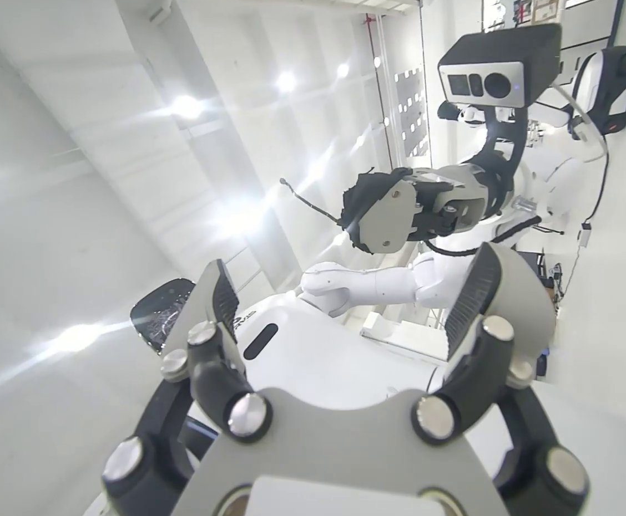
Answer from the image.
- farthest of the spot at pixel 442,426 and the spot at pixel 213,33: spot at pixel 213,33
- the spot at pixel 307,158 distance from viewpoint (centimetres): 453.3
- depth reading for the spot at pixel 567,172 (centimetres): 33.4
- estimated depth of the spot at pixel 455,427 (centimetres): 5.8
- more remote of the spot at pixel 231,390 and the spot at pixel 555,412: spot at pixel 555,412
